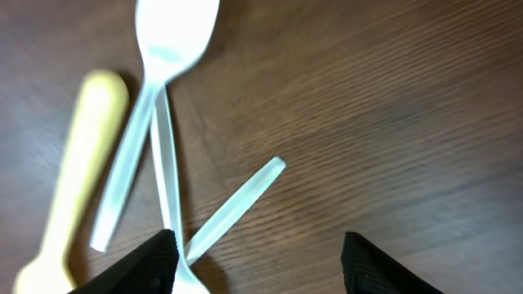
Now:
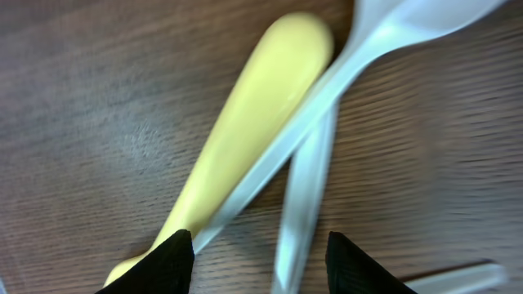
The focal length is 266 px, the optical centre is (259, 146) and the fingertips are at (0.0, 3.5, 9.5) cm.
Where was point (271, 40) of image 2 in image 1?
[87, 88]
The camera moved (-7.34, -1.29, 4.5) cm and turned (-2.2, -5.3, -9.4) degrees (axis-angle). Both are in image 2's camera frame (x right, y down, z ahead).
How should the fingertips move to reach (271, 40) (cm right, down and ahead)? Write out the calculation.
Same point in image 1: (87, 88)
Lens distortion: small
Corrected for the turn = (87, 88) rotated by (2.2, 5.3, 9.4) degrees = (130, 56)
Disparity in x = 130 − 271 = -141 px
Pixels from centre = 130 − 259 = -129 px
Depth = (focal length × move right − pixels from centre × move ahead) ÷ disparity = (266 × (-7.34) − (-129) × 4.5) ÷ (-141) = (-1952.44 − (-580.5)) ÷ (-141) = -1371.94 ÷ (-141) = 9.7 cm
Right of the camera = (x − centre x) × depth ÷ focal length = (271 − 259) × 9.7 ÷ 266 = 0.4 cm
Down from the camera = (y − centre y) × depth ÷ focal length = (40 − 146) × 9.7 ÷ 266 = -3.9 cm
From the fingertips = (right, down, depth) − fingertips = (0.4, -3.9, 9.7) − (0.0, 3.5, 9.5) = (0.4, -7.4, 0.2) cm
Between the fingers? no
